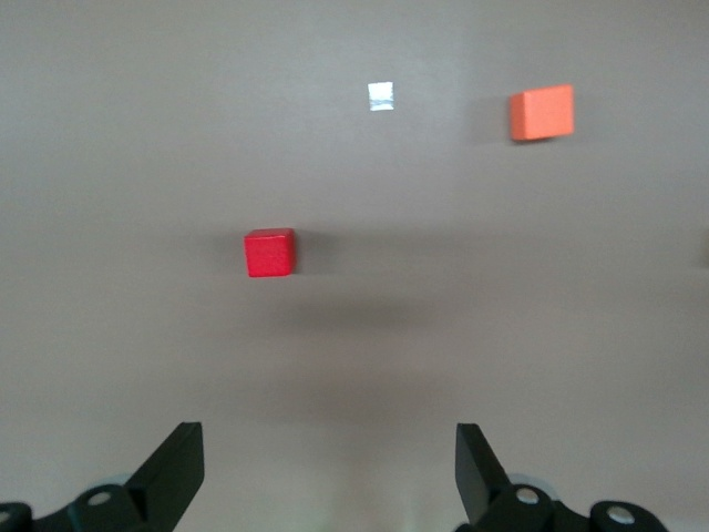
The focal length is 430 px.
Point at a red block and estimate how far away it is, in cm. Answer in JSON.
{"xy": [269, 248], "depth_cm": 48.5}
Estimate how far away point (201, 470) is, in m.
0.153
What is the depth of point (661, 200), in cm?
51.4
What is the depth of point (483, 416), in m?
0.602
